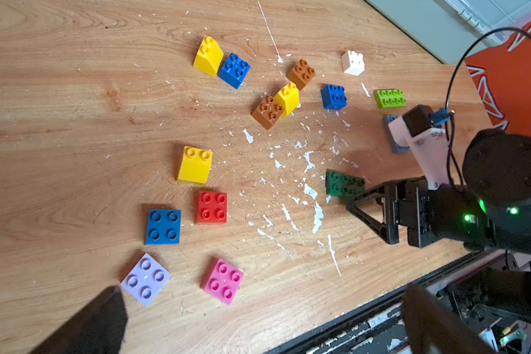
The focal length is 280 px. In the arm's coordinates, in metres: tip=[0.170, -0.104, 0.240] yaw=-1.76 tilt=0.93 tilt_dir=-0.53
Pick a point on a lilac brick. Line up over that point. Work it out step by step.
Lilac brick: at (143, 282)
Spot straight below the gripper: (171, 275)
Gap right in the picture ≈ -0.025 m
Gap up in the picture ≈ -0.005 m
Picture right, in the arm's axes = (cos(yaw), sin(yaw)) = (cos(-1.76), sin(-1.76)) = (-0.188, -0.982)
Picture up, in the arm's axes = (-sin(yaw), cos(yaw)) = (0.982, -0.188)
Move = gap right × picture right + gap up × picture up = -0.025 × (-0.188, -0.982) + (-0.005) × (0.982, -0.188) = (0.000, 0.025) m
Target = tip + move = (0.170, -0.104) + (0.000, 0.025) = (0.170, -0.079) m
Distance to move = √(0.000² + 0.025²) = 0.025 m
Lined up before the move (within 0.02 m)? 0.025 ≥ 0.02, so no
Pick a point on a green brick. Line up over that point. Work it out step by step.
Green brick: at (347, 186)
Spot straight below the gripper: (171, 275)
Gap right in the picture ≈ 0.237 m
Gap up in the picture ≈ 0.107 m
Picture right, in the arm's axes = (cos(yaw), sin(yaw)) = (cos(-1.76), sin(-1.76)) = (-0.188, -0.982)
Picture up, in the arm's axes = (-sin(yaw), cos(yaw)) = (0.982, -0.188)
Move = gap right × picture right + gap up × picture up = 0.237 × (-0.188, -0.982) + 0.107 × (0.982, -0.188) = (0.061, -0.253) m
Target = tip + move = (0.170, -0.104) + (0.061, -0.253) = (0.231, -0.357) m
Distance to move = √(0.061² + (-0.253)²) = 0.260 m
Lined up before the move (within 0.02 m)? 0.260 ≥ 0.02, so no
